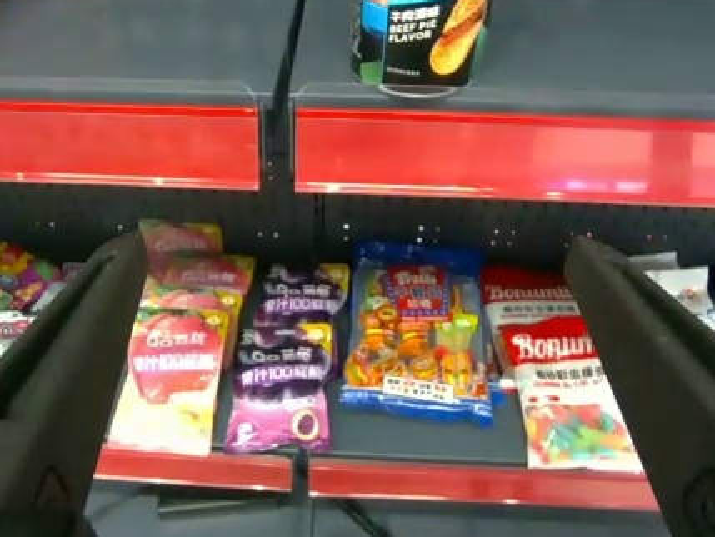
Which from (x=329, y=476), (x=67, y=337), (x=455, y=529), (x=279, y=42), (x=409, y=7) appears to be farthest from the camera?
(x=455, y=529)

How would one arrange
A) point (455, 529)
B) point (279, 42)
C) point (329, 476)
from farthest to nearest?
point (455, 529) → point (329, 476) → point (279, 42)

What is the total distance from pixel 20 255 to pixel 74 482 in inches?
28.49

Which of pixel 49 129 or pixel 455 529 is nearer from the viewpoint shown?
pixel 49 129

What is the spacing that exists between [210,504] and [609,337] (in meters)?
0.872

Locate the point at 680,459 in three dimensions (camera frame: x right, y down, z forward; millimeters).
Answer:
(52, 31, 91)

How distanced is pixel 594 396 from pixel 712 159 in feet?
1.269

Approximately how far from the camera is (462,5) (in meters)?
0.233

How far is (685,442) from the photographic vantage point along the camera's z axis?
89 mm

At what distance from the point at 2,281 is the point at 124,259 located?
0.680 m

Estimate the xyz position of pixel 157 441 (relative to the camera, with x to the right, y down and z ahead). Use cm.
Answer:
(-20.6, 17.8, 54.3)

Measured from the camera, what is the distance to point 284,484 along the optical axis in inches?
21.73

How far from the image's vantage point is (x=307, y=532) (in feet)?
2.751

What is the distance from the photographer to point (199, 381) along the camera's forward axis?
1.879 feet

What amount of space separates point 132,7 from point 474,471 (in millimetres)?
502

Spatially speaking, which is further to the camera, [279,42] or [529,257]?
[529,257]

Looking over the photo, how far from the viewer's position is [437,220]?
697 mm

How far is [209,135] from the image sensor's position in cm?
25.8

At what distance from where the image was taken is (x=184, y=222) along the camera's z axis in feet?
2.290

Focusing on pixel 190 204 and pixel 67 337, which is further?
pixel 190 204

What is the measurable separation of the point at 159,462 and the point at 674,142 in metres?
0.523

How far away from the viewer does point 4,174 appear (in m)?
0.266

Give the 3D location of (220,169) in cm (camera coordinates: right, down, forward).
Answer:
(-6.7, -4.8, 26.2)
